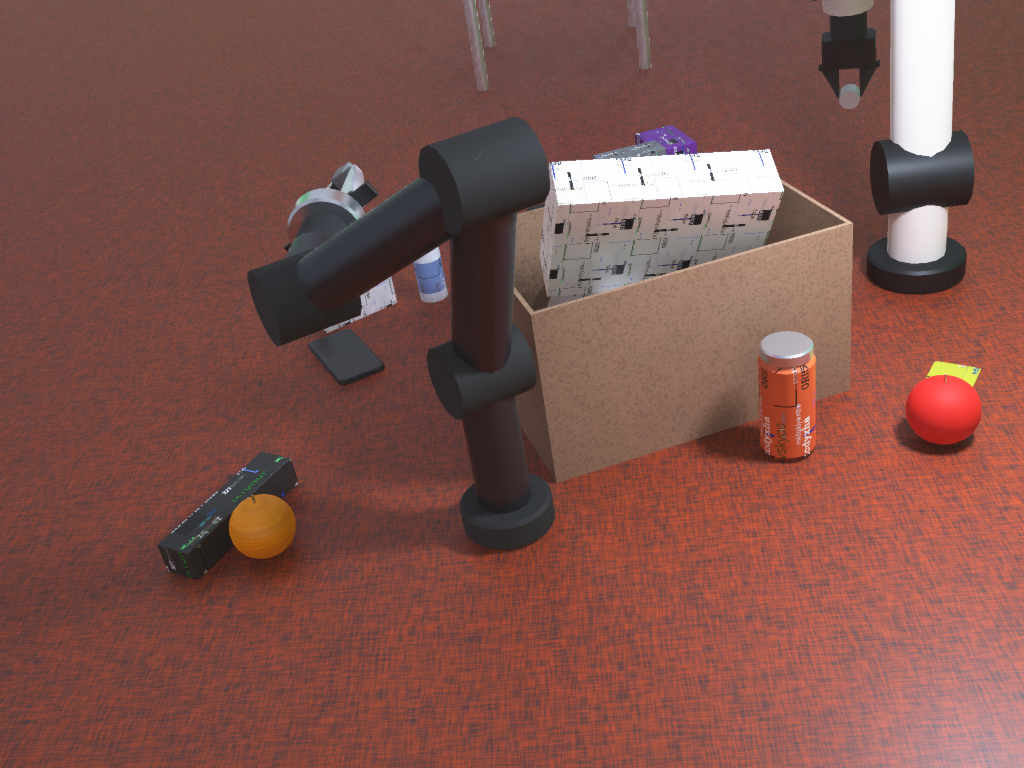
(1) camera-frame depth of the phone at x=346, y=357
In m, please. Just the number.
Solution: 1.57
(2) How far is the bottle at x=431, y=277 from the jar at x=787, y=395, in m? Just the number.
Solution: 0.67
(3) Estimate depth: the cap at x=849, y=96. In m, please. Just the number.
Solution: 1.81
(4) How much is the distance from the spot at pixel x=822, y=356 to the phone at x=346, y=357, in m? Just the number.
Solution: 0.66
